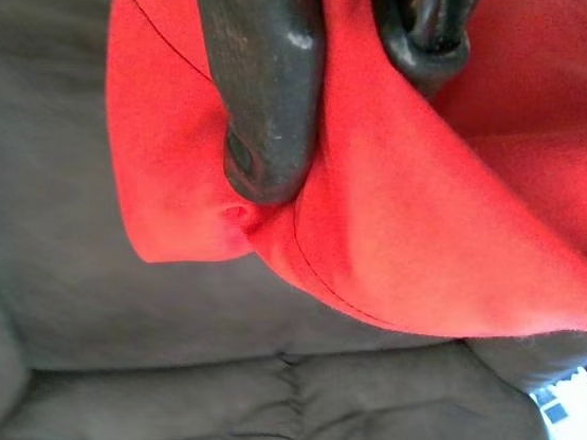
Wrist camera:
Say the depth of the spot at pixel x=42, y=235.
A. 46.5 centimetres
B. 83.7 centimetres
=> A
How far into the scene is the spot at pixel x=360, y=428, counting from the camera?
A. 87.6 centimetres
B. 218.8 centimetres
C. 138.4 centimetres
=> A
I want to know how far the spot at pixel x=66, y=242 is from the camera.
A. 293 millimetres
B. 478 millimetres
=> B
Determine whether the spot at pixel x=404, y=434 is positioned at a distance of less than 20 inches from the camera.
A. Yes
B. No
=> B
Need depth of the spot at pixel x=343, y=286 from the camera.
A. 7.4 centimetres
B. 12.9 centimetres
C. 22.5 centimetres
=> A
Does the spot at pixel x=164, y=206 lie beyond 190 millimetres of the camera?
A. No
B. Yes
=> A
